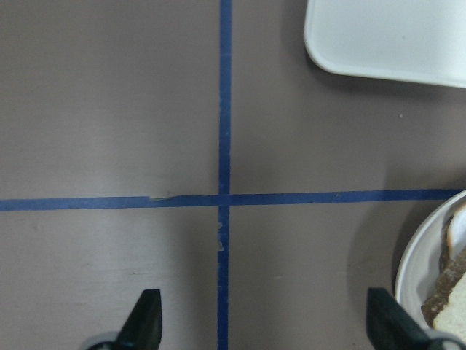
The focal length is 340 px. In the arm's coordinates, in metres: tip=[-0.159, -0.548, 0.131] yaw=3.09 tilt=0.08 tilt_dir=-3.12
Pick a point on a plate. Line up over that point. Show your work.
Plate: at (418, 270)
Where the gripper would land: (236, 223)
Gap right in the image ≈ 0.170 m
Gap up in the image ≈ -0.050 m
Image right, in the arm's axes = (cos(yaw), sin(yaw)) = (cos(3.09), sin(3.09)) = (-0.999, 0.052)
Image up, in the arm's axes = (-sin(yaw), cos(yaw)) = (-0.052, -0.999)
Move = gap right × image right + gap up × image up = 0.170 × (-0.999, 0.052) + (-0.050) × (-0.052, -0.999) = (-0.167, 0.059) m
Goal = tip + move = (-0.159, -0.548) + (-0.167, 0.059) = (-0.326, -0.489) m
Distance to move = √((-0.167)² + 0.059²) = 0.177 m
Already lined up (within 0.02 m)? 0.177 ≥ 0.02, so no
